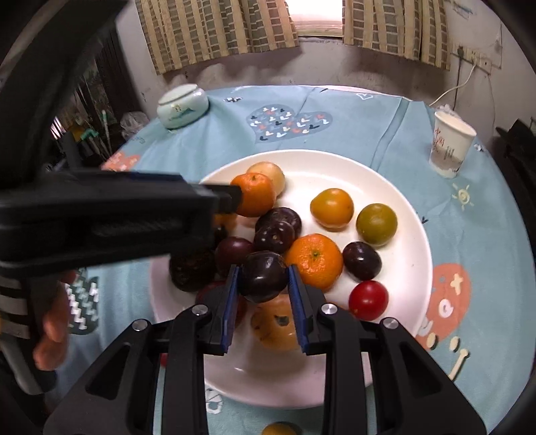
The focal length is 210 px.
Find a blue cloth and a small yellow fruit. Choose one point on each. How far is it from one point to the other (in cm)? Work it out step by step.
Blue cloth: pixel (365, 124), depth ≈ 31.3 cm
Small yellow fruit: pixel (270, 169), depth ≈ 21.7 cm
Difference in the image plane ≈ 21.1 cm
Depth difference = 31.3 - 21.7 = 9.6 cm
Straight-line distance = √(difference in the image plane² + depth difference²) = √(21.1² + 9.6²) = 23.2 cm
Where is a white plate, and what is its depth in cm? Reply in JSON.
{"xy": [254, 375], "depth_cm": 12.1}
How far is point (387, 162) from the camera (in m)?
0.25
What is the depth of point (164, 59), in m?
0.84
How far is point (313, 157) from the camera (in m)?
0.23
